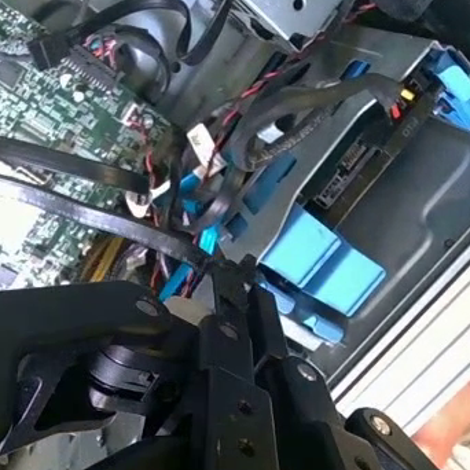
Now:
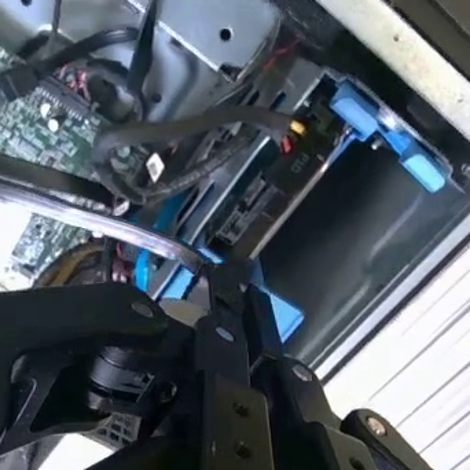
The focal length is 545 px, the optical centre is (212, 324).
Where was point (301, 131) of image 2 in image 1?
[411, 97]
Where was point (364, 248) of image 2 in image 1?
[414, 207]
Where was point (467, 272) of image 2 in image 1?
hidden
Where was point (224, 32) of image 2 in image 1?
[297, 1]
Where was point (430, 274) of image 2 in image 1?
out of view
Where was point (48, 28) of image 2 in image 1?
out of view
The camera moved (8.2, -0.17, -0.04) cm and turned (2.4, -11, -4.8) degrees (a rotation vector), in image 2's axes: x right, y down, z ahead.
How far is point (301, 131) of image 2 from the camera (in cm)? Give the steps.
In image 1: (411, 97)
Lens distortion: small
With the camera's turn undone = (411, 97) rotated by (-2.4, 11, 4.8) degrees = (555, 126)
Parallax in x = 555 - 301 = 254 px
Pixels from centre = 555 - 212 = 343 px
Depth = (focal length * move right - pixels from centre * move ahead) / parallax = (545 * 8.2 - 343 * (-0.04)) / 254 = (4469 - (-13.72)) / 254 = 4482.72 / 254 = 17.6 cm
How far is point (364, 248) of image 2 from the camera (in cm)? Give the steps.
In image 1: (414, 207)
Lens distortion: small
With the camera's turn undone = (414, 207) rotated by (-2.4, 11, 4.8) degrees = (551, 244)
Parallax in x = 551 - 364 = 187 px
Pixels from centre = 551 - 212 = 339 px
Depth = (focal length * move right - pixels from centre * move ahead) / parallax = (545 * 8.2 - 339 * (-0.04)) / 187 = (4469 - (-13.56)) / 187 = 4482.56 / 187 = 24.0 cm
